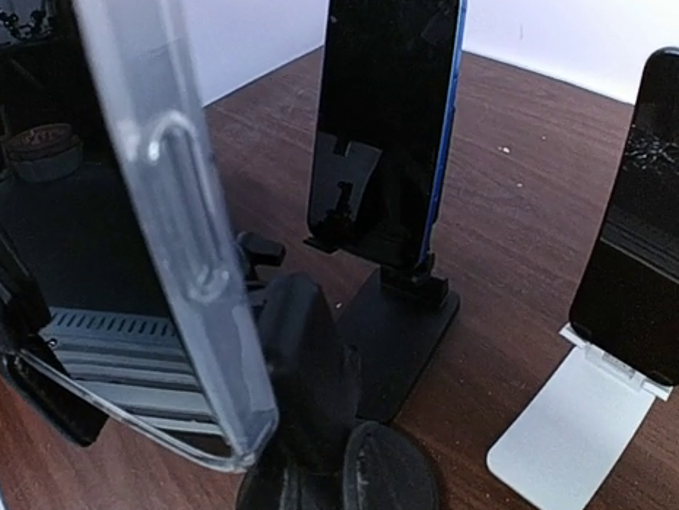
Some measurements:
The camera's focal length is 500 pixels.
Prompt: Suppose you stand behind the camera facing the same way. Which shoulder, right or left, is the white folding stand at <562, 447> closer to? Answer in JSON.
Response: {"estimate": "right"}

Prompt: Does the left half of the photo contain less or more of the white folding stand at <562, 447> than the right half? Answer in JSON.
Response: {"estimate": "less"}

